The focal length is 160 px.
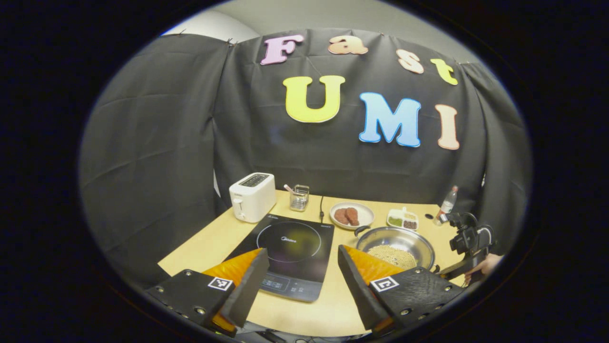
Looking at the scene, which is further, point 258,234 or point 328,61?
point 328,61

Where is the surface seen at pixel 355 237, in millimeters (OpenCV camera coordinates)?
(198, 280, 524)

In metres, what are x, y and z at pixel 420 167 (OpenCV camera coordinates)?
(0.702, -0.047, 0.721)

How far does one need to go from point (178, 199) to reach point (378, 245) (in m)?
1.05

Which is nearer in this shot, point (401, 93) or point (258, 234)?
point (258, 234)

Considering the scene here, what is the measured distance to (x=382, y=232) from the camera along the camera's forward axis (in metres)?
0.49

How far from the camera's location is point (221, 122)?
867mm

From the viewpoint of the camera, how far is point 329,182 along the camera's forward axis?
889mm

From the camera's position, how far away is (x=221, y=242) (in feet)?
1.49

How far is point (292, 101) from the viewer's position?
0.76m

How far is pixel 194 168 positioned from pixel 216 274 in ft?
3.02

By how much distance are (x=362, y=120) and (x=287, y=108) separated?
42.2cm

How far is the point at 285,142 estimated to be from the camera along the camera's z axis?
858 millimetres

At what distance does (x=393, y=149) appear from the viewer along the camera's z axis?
73.9cm

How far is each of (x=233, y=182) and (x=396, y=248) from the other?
1.03m

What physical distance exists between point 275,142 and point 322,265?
0.76m

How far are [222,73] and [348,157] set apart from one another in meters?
1.12

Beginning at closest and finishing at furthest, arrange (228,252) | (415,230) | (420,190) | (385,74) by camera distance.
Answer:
(228,252)
(415,230)
(385,74)
(420,190)

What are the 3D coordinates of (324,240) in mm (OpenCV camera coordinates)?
(66, 246, 458)

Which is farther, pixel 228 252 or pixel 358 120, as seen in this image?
pixel 358 120

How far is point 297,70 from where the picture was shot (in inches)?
27.21

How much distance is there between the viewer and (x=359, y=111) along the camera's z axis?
28.10 inches

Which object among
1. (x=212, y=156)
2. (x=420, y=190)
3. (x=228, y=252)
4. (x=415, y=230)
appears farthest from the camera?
(x=212, y=156)
